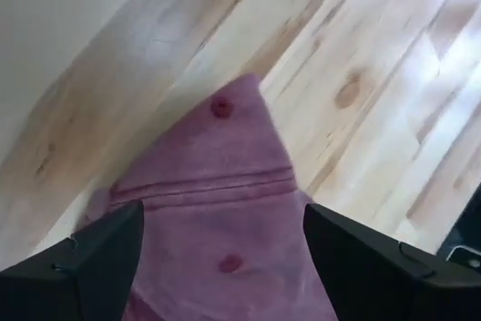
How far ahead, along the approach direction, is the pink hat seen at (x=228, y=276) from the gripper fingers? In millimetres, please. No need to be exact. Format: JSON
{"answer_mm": 7}
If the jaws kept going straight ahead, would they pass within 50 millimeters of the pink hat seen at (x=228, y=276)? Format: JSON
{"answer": true}
